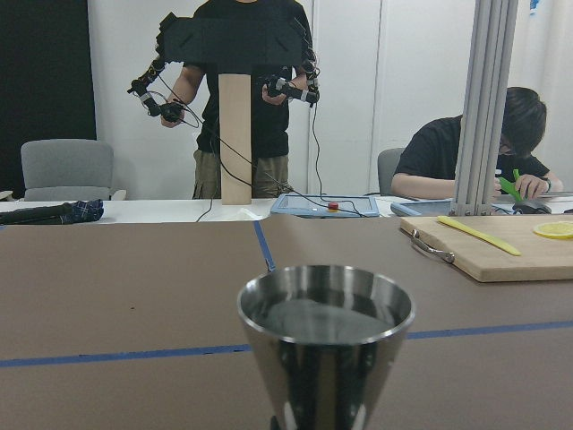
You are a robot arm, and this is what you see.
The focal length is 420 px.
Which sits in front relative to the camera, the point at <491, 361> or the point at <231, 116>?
The point at <491, 361>.
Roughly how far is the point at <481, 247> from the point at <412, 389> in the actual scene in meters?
0.31 m.
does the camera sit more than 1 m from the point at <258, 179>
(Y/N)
Y.
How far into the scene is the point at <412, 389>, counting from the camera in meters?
0.29 m.
